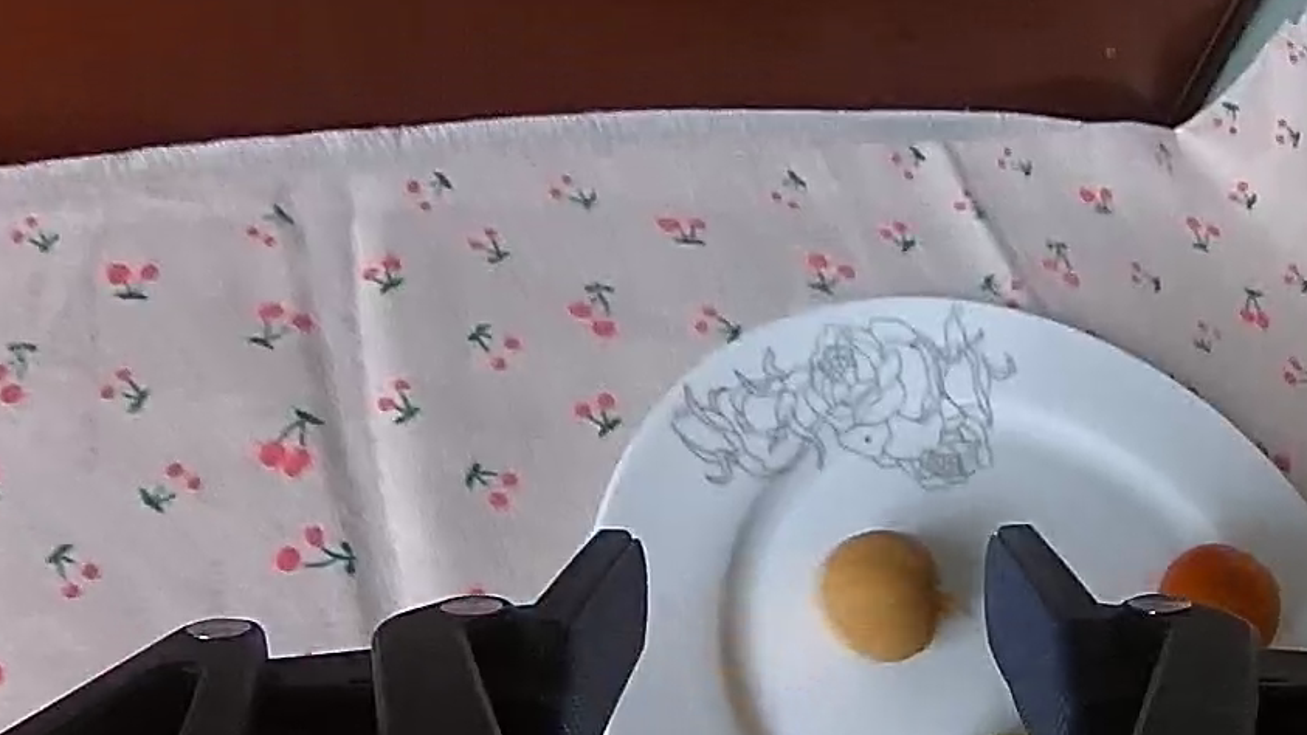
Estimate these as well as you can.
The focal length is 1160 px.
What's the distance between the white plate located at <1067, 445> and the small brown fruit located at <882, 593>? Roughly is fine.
86 millimetres.
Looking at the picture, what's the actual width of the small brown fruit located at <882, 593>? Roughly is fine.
28 millimetres.
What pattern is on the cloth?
The cloth has a pattern of small red cherries with green leaves.
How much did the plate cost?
Can't tell from the photo.
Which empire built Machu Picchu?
Machu Picchu was built by the Inca Empire.
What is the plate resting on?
The plate is resting on a light-coloured patterned cloth.
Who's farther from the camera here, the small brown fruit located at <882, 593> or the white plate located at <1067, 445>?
The white plate.
